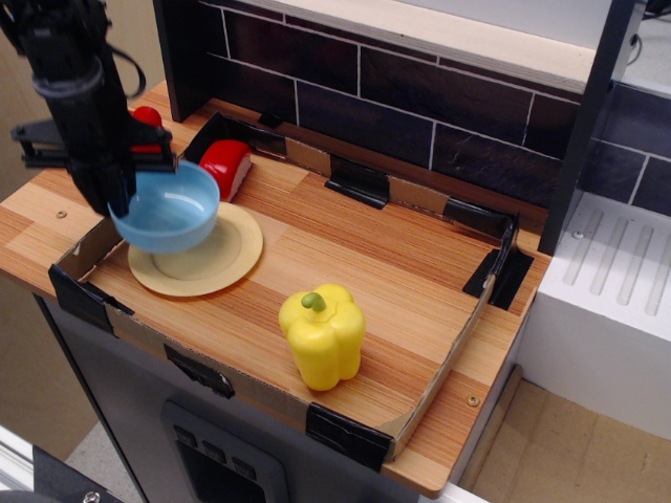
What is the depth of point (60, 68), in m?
0.35
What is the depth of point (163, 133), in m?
0.40
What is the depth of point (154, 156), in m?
0.41
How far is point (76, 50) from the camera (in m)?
0.34
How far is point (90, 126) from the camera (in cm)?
38.1
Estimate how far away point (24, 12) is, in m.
0.34
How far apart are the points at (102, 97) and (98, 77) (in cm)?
1.9
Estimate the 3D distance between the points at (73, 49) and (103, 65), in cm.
2.8
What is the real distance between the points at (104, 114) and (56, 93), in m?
0.03
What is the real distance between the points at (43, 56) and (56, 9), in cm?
2.6
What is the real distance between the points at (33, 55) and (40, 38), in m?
0.01
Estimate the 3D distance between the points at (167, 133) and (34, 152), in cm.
9.2
